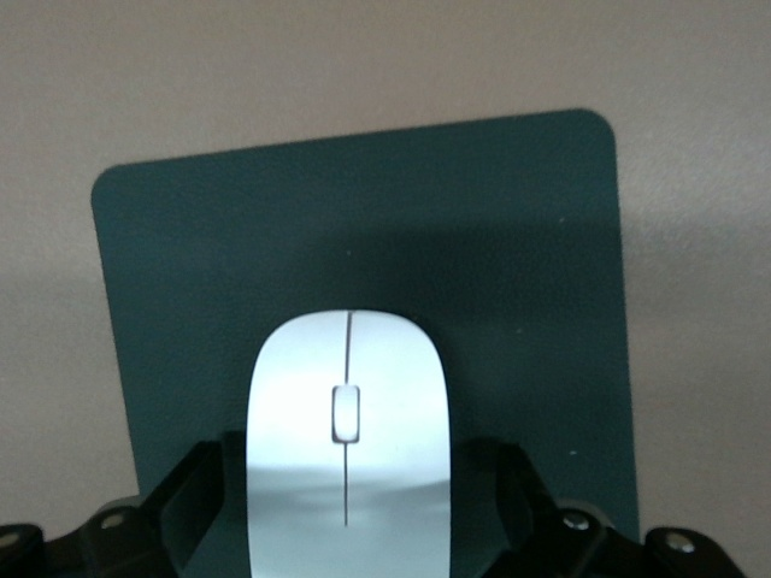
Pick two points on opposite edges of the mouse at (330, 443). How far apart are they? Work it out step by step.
True span ≈ 5.6 cm
Endpoints: (246, 443), (449, 443)
Span in the image = 449 - 246 = 203 px
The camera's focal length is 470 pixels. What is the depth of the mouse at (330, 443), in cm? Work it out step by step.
Distance from the camera = focal length * true span / span in the image = 470 * 5.6 / 203 = 13.0 cm
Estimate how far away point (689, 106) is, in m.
0.142
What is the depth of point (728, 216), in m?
0.144
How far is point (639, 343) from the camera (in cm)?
14.8
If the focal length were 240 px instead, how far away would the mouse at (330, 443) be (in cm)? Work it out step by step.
Distance from the camera = focal length * true span / span in the image = 240 * 5.6 / 203 = 6.6 cm
